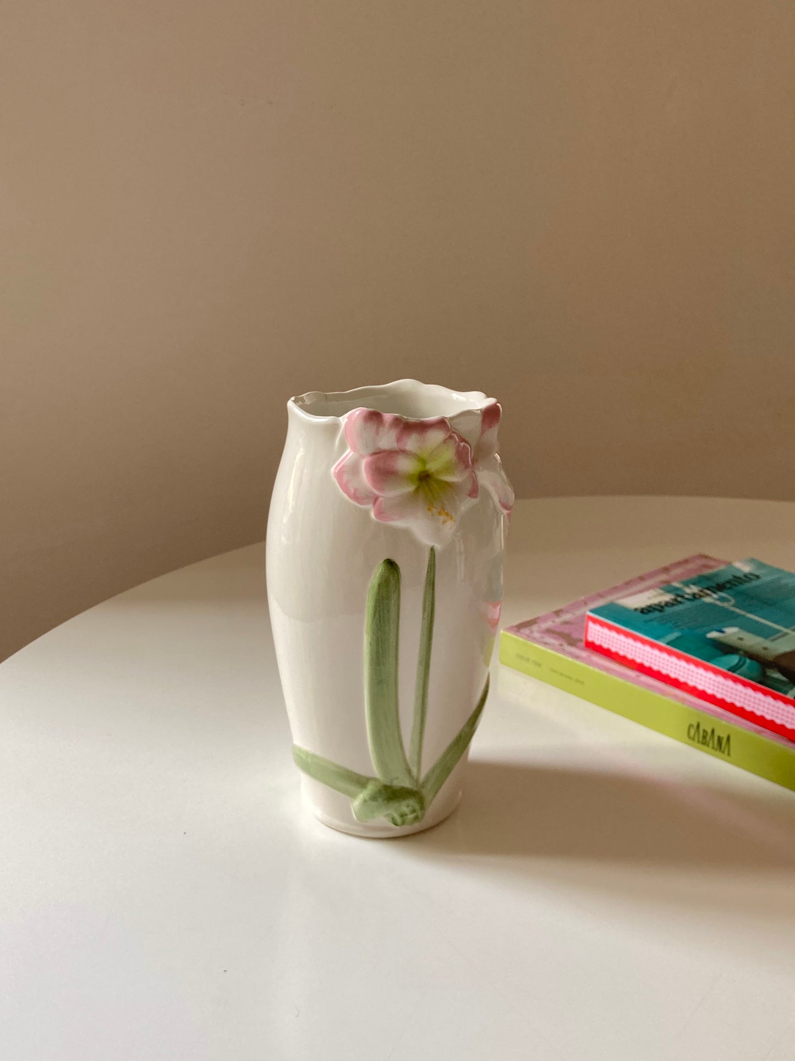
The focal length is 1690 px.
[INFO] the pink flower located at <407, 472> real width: 6.6 centimetres
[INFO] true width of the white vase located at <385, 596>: 11.0 centimetres
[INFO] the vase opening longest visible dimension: 10.3 centimetres
